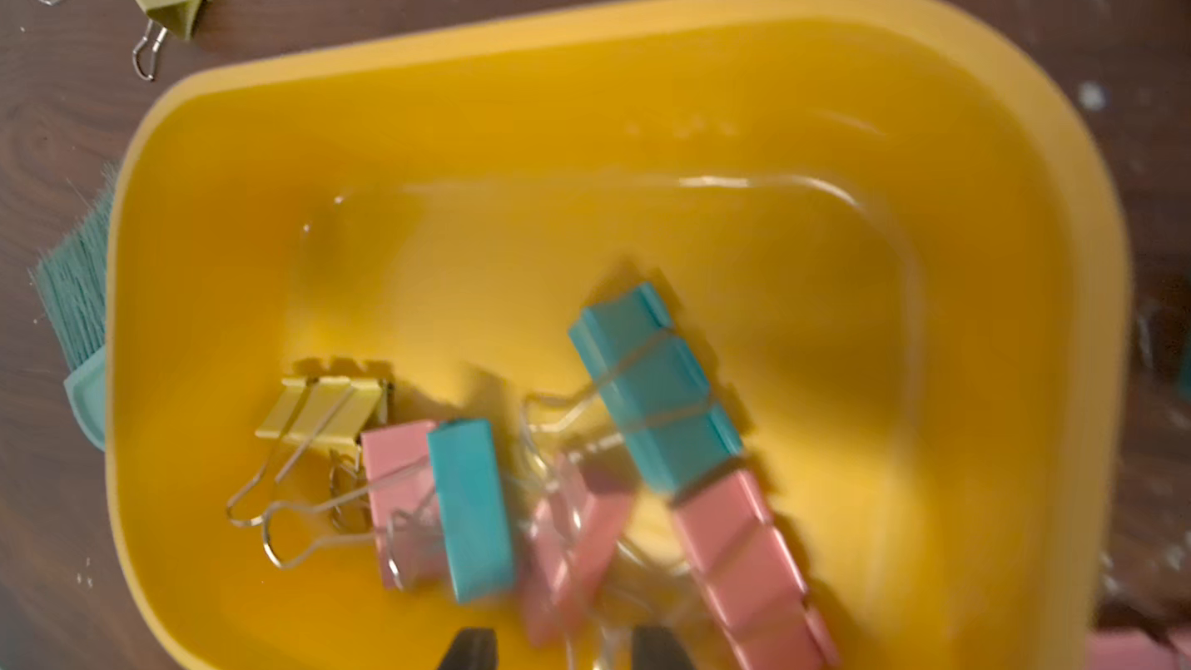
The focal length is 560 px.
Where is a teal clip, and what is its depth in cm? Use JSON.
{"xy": [654, 383], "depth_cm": 16.0}
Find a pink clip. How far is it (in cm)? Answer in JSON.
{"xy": [571, 553], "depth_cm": 17.0}
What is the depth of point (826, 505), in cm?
15.1
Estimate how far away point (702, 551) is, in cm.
15.4
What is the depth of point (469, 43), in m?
0.12
